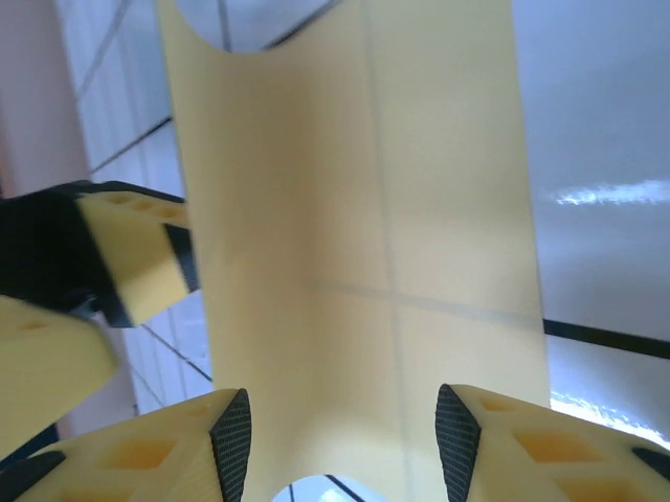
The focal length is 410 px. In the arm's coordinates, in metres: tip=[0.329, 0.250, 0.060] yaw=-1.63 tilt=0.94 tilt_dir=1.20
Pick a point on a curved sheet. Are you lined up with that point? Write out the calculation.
Curved sheet: at (354, 152)
Spot straight below the gripper: (473, 349)
Gap right in the picture: about -0.049 m
Gap up in the picture: about 0.057 m
Picture right, in the arm's axes = (cos(yaw), sin(yaw)) = (cos(-1.63), sin(-1.63)) = (-0.059, -0.998)
Picture up, in the arm's axes = (-sin(yaw), cos(yaw)) = (0.998, -0.059)
Move = gap right * picture right + gap up * picture up = -0.049 * (-0.059, -0.998) + 0.057 * (0.998, -0.059) = (0.060, 0.046) m
Goal = tip + move = (0.329, 0.250) + (0.060, 0.046) = (0.389, 0.296) m
Distance to move = sqrt(0.060^2 + 0.046^2) = 0.076 m
Lined up (within 0.02 m)? 0.076 >= 0.02, so no
